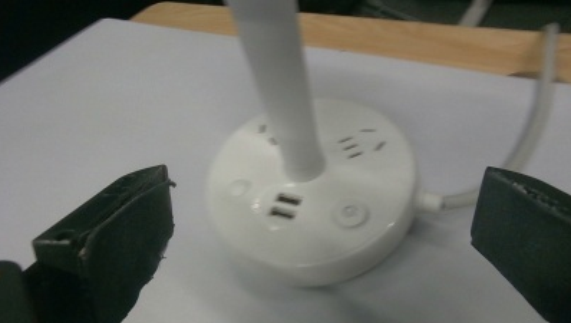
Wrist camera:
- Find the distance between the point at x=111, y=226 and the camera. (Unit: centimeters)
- Along the camera's viewing axis, the point at x=111, y=226 is 6.2 cm out.
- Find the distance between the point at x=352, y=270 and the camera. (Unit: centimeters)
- Along the camera's viewing axis, the point at x=352, y=270 is 14.2 cm out.
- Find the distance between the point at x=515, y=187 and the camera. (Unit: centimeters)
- Along the camera's viewing axis, the point at x=515, y=187 is 7.3 cm out.
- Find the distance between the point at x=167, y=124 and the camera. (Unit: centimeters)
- Along the camera's viewing axis, the point at x=167, y=124 is 27.2 cm out.
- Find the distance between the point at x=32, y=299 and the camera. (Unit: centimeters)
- Along the camera's viewing axis, the point at x=32, y=299 is 5.4 cm out.
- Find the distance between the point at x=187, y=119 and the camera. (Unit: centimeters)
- Along the camera's viewing axis, the point at x=187, y=119 is 27.0 cm out.
